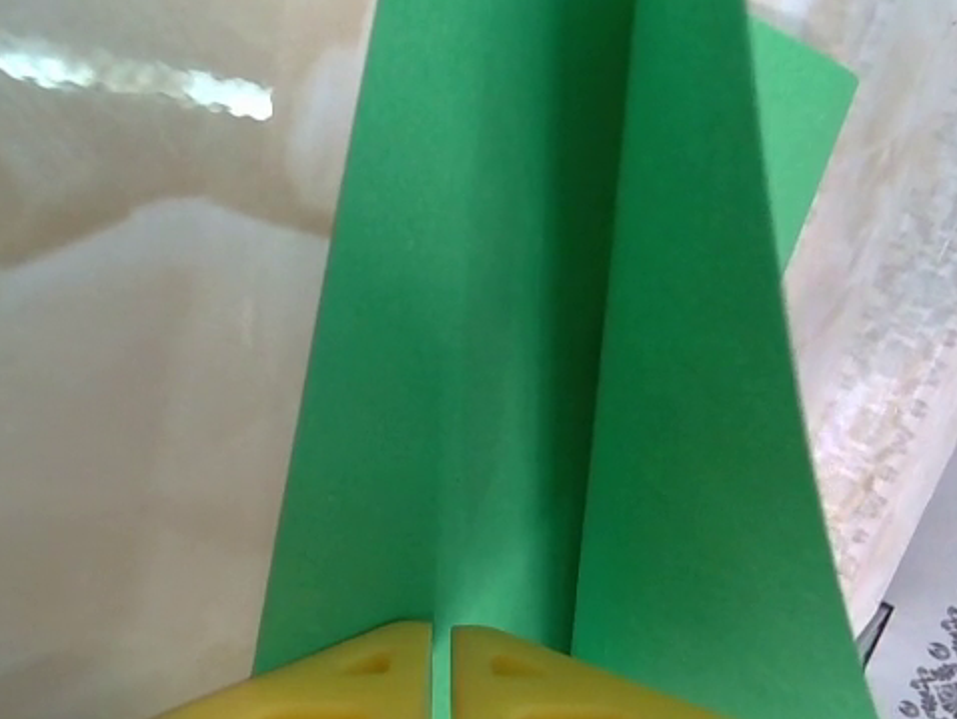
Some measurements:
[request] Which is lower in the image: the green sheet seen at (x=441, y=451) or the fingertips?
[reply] In the image, the fingertips appear lower than the green sheet seen at (x=441, y=451).
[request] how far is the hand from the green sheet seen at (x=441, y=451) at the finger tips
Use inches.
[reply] The fingertips are 1.1 in from the green sheet seen at (x=441, y=451).
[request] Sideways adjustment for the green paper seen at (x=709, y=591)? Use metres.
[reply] Something like 0.032 m right.
